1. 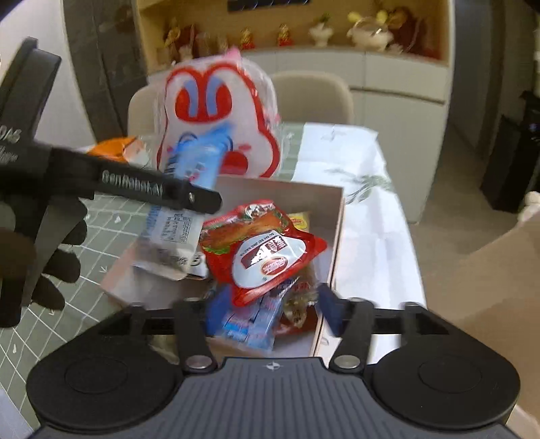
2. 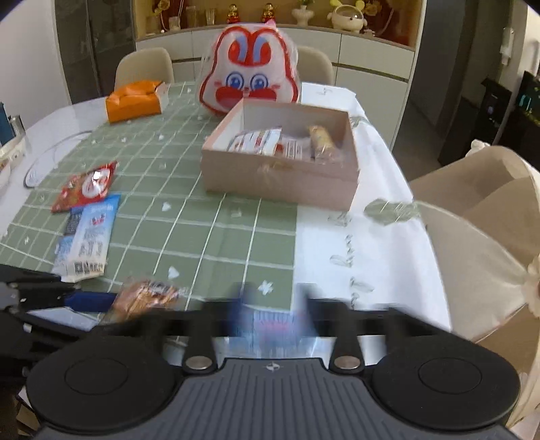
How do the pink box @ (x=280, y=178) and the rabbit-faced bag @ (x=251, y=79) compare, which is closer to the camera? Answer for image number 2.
pink box

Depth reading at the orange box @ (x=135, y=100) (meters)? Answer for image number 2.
0.50

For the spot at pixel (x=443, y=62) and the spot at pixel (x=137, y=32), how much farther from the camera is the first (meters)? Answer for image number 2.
0.89

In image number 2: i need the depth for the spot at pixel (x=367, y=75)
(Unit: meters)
1.12

